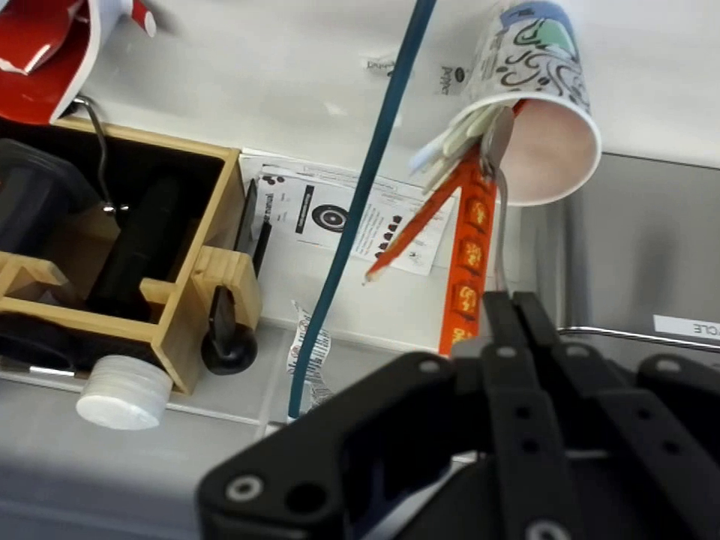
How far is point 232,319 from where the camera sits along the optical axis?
48.3 centimetres

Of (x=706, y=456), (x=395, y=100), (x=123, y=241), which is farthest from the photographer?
(x=123, y=241)

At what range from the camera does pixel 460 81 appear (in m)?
0.41

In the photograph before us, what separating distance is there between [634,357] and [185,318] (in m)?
0.34

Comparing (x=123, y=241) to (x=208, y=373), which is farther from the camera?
(x=208, y=373)

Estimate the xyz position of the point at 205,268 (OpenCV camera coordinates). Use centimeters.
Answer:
(-12.3, -0.1, 45.6)

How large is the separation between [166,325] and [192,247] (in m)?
0.07

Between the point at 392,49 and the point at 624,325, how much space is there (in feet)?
0.82

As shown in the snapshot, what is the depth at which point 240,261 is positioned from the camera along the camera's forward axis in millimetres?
462

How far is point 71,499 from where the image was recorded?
49.2 centimetres

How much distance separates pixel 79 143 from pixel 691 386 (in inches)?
21.56

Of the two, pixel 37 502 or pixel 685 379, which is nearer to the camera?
pixel 685 379

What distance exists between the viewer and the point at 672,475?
7.7 centimetres

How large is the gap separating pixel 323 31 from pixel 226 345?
10.35 inches

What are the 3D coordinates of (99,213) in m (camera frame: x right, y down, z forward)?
(-0.260, -0.057, 0.577)

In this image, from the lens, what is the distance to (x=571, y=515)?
7.0cm

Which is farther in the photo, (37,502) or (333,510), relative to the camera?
(37,502)

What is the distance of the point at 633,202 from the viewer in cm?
40.7

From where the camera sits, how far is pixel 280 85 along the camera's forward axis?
0.44 metres

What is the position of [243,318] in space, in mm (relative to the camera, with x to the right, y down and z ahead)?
(-104, 44, 507)

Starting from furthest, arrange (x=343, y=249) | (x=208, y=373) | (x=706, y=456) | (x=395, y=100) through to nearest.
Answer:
1. (x=208, y=373)
2. (x=343, y=249)
3. (x=395, y=100)
4. (x=706, y=456)

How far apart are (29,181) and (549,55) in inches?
18.44

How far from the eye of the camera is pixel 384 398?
0.353ft
